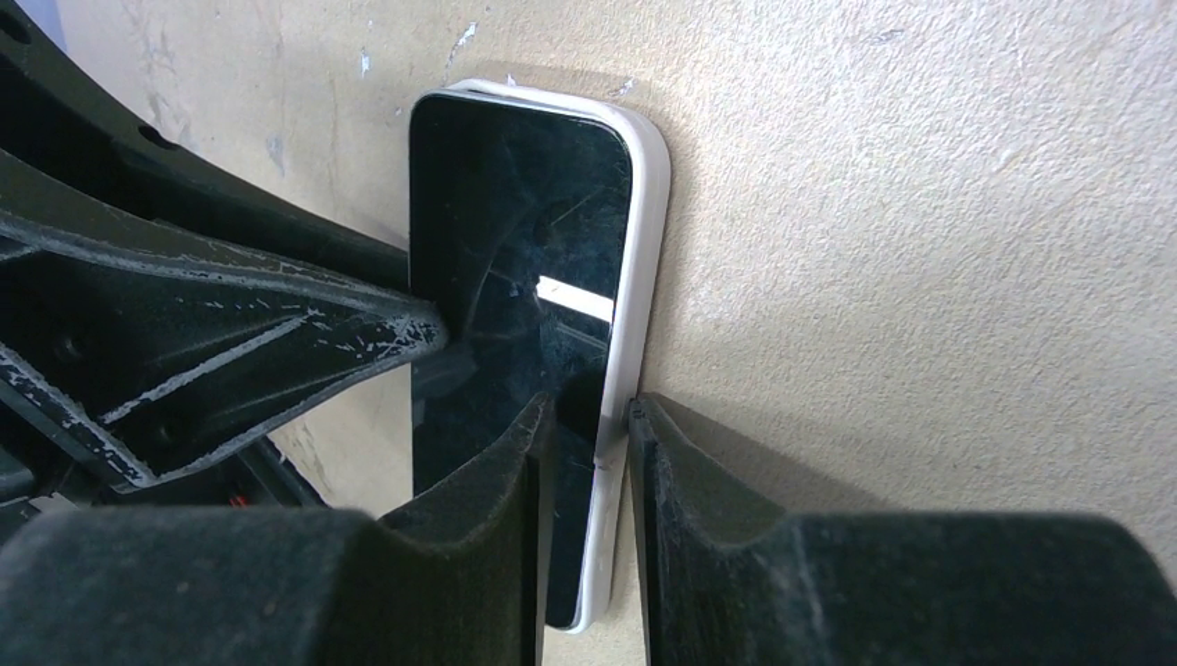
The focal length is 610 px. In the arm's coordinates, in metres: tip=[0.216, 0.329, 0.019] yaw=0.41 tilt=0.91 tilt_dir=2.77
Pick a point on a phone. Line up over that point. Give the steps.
Phone: at (537, 163)
Going straight down, the gripper lands at: (593, 404)
Offset right in the picture ≈ -0.013 m
Offset up in the picture ≈ 0.057 m
Picture right, in the arm's axes = (cos(yaw), sin(yaw)) = (cos(0.41), sin(0.41)) = (0.917, 0.399)
Picture up, in the arm's axes = (-sin(yaw), cos(yaw)) = (-0.399, 0.917)
Move = offset right · picture right + offset up · picture up = -0.013 · (0.917, 0.399) + 0.057 · (-0.399, 0.917) = (-0.035, 0.047) m
Target = tip + move = (0.216, 0.329) + (-0.035, 0.047) = (0.181, 0.376) m
Length of the move = √((-0.035)² + 0.047²) = 0.059 m
Lined up already (within 0.02 m)? 0.059 ≥ 0.02, so no
